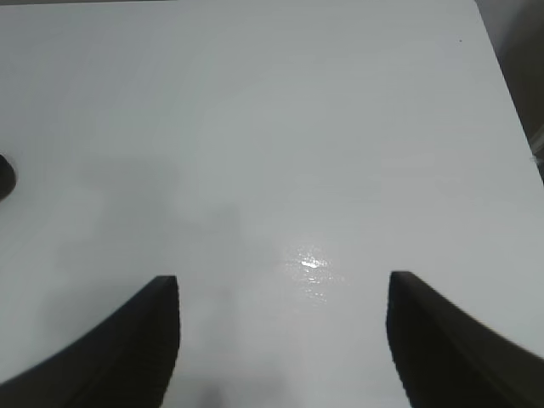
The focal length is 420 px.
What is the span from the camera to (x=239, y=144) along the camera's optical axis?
0.447 meters

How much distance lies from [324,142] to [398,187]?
0.293 ft

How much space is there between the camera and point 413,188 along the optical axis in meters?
0.415

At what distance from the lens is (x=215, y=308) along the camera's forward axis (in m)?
0.348

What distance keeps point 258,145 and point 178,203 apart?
0.104m

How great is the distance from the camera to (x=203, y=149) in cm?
44.3

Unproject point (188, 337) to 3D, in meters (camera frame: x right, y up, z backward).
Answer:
(-0.066, -0.116, -0.335)

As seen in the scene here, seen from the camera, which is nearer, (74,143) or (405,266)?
(405,266)

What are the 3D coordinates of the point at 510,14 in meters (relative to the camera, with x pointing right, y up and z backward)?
(0.445, 0.328, -0.802)

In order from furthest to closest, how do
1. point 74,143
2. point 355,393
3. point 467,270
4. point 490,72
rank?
1. point 490,72
2. point 74,143
3. point 467,270
4. point 355,393

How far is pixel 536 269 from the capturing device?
0.367 m

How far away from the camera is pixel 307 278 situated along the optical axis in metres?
0.363

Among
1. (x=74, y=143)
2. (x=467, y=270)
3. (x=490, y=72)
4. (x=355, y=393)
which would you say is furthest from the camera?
(x=490, y=72)

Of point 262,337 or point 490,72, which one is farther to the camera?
point 490,72

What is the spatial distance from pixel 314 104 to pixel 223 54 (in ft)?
0.451

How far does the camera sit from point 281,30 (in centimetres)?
55.9

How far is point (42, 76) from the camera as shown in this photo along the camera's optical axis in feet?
1.656

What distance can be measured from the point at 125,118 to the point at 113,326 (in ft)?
1.358

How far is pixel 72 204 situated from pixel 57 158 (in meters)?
0.063

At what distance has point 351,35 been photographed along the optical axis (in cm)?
55.2

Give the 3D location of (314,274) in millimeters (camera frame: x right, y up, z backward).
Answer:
(37, -73, -364)

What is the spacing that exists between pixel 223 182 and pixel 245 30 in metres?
0.245

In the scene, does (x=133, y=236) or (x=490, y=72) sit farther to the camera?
(x=490, y=72)
